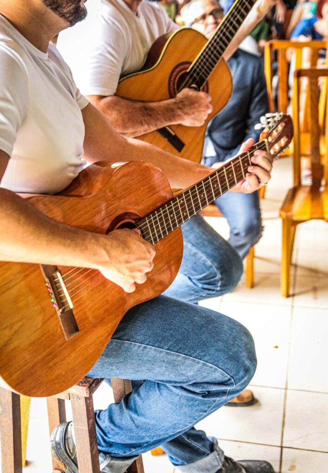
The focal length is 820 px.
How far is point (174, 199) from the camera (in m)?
2.05
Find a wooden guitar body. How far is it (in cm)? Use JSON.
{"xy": [169, 81], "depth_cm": 270.0}
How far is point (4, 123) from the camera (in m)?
1.72
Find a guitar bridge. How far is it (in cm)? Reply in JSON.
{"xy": [60, 299], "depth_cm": 183.8}
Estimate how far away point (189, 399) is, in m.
2.04
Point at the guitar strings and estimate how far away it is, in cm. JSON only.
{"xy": [158, 224], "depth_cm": 202.8}
